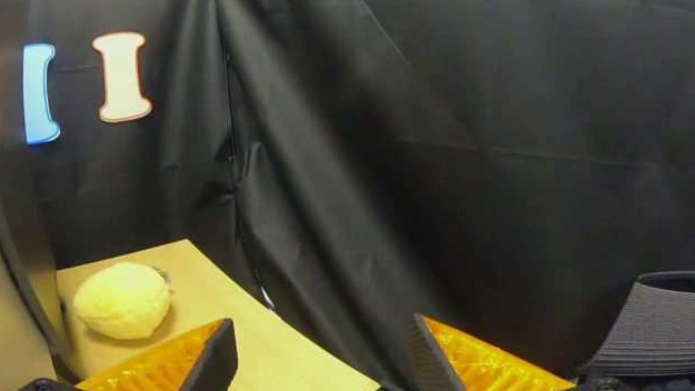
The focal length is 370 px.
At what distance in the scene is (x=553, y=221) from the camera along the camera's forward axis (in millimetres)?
593

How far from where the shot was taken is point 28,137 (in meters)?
0.531

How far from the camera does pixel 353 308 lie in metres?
0.851

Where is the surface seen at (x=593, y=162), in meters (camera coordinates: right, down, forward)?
(0.448, -0.060, 0.528)

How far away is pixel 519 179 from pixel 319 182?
442 mm

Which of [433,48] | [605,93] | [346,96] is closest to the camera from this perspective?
[605,93]

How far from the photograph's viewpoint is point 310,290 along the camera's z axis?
877mm

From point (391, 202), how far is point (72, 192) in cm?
78.2

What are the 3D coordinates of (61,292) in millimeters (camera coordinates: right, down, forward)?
(-611, 253, 554)

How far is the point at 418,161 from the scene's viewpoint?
706 millimetres

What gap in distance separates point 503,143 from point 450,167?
4.62 inches

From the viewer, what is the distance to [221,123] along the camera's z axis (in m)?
0.956

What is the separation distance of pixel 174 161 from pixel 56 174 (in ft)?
1.205

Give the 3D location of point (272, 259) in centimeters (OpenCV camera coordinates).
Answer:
(-19.5, 19.4, 91.0)

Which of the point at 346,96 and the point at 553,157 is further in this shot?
the point at 346,96

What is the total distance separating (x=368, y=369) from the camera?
0.842 m

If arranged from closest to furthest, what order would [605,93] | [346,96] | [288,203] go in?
[605,93] < [346,96] < [288,203]

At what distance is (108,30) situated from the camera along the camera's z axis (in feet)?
2.281

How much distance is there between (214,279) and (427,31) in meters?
0.729

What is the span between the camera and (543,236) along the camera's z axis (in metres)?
0.609

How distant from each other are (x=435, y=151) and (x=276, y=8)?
59.4 centimetres

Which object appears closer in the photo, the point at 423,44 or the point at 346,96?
the point at 423,44

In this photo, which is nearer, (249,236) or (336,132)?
(336,132)
